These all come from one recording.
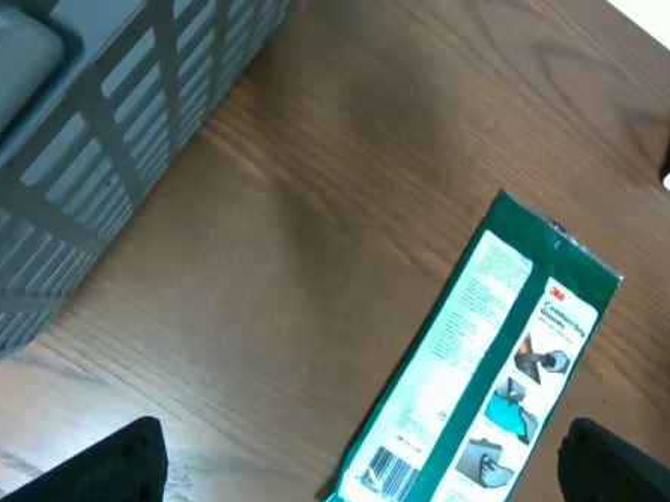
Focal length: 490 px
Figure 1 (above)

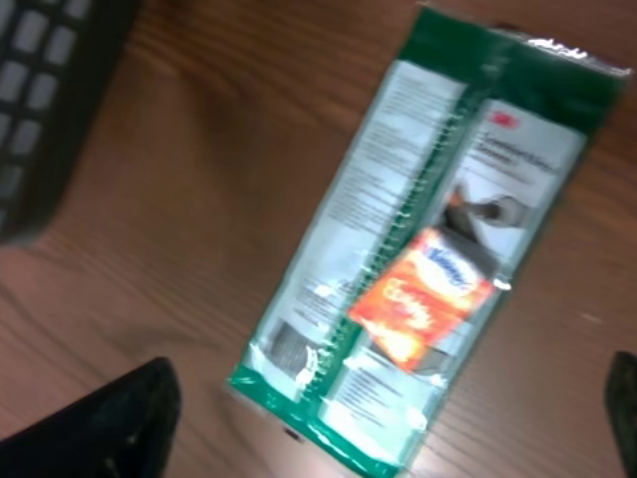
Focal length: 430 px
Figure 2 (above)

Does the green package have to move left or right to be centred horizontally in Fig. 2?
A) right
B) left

B

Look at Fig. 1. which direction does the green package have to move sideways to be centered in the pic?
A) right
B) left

B

